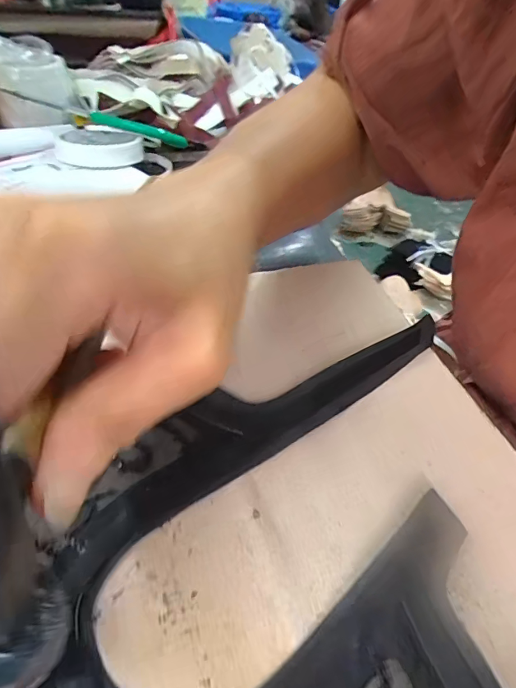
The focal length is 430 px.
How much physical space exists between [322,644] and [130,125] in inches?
19.16

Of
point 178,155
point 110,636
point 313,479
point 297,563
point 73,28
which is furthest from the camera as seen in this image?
point 73,28

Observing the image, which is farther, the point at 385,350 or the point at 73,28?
the point at 73,28

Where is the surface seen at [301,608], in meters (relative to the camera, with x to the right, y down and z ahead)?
(0.016, 0.097, 0.160)

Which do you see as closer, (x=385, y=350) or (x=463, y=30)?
(x=463, y=30)

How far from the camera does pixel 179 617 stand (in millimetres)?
156

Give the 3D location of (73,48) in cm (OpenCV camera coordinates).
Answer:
(-73.0, -116.9, 172.1)

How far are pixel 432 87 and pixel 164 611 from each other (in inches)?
10.78

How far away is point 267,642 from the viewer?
15.1 cm

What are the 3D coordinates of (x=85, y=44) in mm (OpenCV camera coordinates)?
(-665, -1156, 1676)

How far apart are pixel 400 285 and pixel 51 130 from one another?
1274 millimetres

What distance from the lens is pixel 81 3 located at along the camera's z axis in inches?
57.80

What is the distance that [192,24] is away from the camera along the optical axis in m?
2.16

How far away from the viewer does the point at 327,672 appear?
143 millimetres

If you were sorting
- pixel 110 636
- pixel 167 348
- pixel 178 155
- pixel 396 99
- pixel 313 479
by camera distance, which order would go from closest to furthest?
1. pixel 167 348
2. pixel 110 636
3. pixel 313 479
4. pixel 396 99
5. pixel 178 155

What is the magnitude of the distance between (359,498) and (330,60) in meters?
0.25

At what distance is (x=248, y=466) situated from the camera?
0.654ft

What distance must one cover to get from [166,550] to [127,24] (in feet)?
6.16

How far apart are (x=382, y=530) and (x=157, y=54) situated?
0.60 metres

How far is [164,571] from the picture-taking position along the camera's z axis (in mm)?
166

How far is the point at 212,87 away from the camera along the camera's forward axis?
0.54 m

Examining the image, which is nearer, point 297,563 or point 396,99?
point 297,563

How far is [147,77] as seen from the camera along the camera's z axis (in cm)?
55.7
